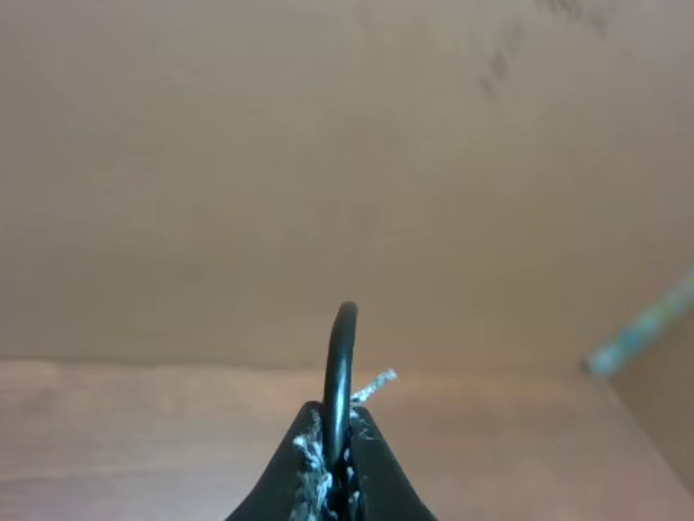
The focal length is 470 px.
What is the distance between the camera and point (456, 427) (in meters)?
0.829

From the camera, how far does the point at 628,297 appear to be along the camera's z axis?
0.881m

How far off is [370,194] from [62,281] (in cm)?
38.2

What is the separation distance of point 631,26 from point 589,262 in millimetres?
385

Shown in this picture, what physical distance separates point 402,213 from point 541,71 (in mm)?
221

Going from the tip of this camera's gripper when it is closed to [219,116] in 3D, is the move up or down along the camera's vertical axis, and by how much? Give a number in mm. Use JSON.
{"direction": "up", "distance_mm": 175}

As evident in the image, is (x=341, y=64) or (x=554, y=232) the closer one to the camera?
(x=341, y=64)

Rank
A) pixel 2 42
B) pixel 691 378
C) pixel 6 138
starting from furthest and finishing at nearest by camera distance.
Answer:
pixel 691 378 → pixel 6 138 → pixel 2 42

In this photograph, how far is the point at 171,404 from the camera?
0.667 meters

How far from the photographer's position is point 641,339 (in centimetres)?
102.4

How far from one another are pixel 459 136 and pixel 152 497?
56.6cm

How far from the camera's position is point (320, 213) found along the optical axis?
57.0 centimetres

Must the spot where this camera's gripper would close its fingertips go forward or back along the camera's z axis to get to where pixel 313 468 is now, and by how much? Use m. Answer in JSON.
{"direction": "back", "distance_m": 0.027}

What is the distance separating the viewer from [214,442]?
650mm

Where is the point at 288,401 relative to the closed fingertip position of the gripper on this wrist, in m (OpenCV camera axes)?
(-0.091, 0.190, 0.649)

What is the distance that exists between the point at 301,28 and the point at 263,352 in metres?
0.482

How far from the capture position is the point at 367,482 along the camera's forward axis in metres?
0.062

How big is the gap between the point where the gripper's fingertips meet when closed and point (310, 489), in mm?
33

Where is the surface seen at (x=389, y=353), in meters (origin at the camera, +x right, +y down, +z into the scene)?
(0.075, 0.164, 0.825)

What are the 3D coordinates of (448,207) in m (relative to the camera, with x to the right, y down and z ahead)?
(0.132, -0.068, 0.612)

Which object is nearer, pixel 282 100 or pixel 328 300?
pixel 282 100

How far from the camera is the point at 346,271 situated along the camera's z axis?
65.1 cm

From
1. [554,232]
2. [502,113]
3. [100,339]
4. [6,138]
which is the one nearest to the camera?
[6,138]

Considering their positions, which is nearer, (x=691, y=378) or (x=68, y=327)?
(x=68, y=327)

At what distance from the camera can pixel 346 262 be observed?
0.639 metres

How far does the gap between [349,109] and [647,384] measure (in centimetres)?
93.5

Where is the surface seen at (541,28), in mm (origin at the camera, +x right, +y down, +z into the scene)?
(198, -236, 476)
